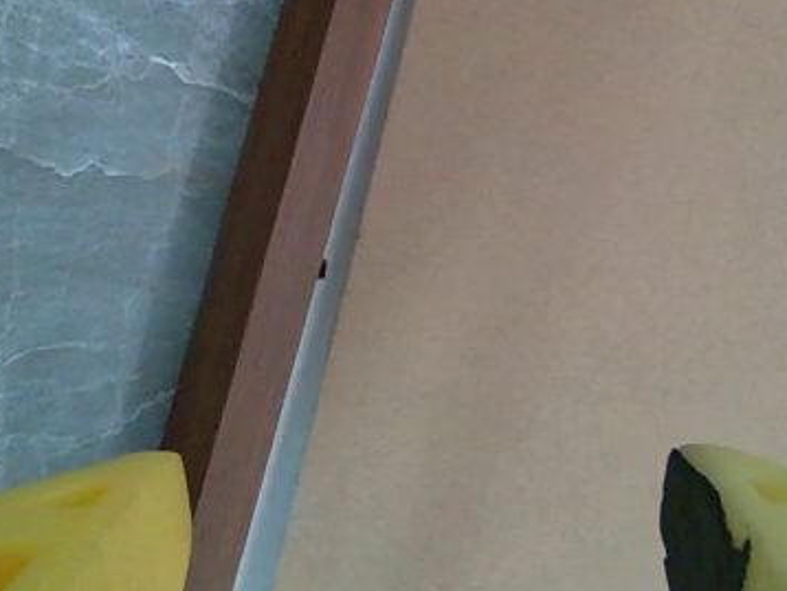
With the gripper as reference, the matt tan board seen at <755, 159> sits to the right.
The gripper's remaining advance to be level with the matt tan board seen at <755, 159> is 126 millimetres.
